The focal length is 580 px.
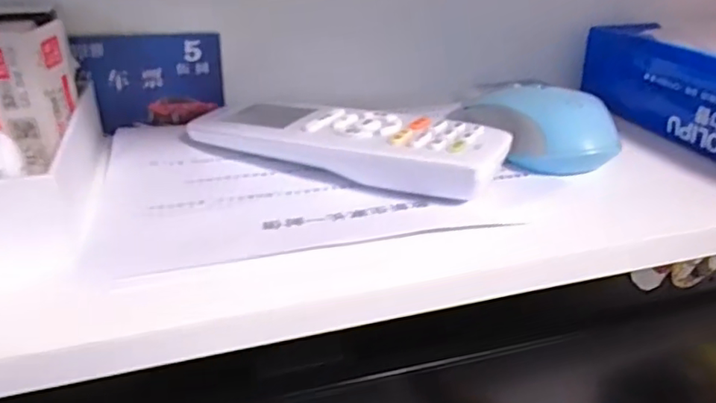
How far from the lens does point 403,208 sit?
24.6 cm

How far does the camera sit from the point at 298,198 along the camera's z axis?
25.5 cm

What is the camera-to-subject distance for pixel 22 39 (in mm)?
235

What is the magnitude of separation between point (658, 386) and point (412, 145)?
578 mm

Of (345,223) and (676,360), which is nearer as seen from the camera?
(345,223)

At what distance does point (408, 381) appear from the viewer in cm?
64.4

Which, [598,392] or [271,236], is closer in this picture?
[271,236]

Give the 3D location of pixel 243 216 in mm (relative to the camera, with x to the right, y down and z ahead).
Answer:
(-48, 6, 243)

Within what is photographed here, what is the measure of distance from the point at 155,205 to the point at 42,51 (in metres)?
0.08

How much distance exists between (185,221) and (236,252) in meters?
0.03

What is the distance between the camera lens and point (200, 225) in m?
0.24

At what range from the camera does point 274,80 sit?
1.00m

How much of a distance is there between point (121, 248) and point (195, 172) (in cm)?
7.2

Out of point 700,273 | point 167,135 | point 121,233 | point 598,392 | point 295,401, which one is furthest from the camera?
point 598,392

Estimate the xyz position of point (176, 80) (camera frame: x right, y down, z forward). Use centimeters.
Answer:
(-10.0, -6.7, 31.9)

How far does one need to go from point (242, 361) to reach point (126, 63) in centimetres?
40.9

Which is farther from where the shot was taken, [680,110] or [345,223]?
[680,110]

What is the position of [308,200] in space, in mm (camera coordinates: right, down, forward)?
(-22, 0, 254)

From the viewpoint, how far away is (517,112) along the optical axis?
0.928 feet

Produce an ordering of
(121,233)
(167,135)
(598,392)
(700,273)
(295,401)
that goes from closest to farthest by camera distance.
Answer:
1. (121,233)
2. (167,135)
3. (700,273)
4. (295,401)
5. (598,392)

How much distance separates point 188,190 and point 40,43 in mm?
85

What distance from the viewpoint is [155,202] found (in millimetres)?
251

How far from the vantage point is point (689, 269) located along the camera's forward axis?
549 mm
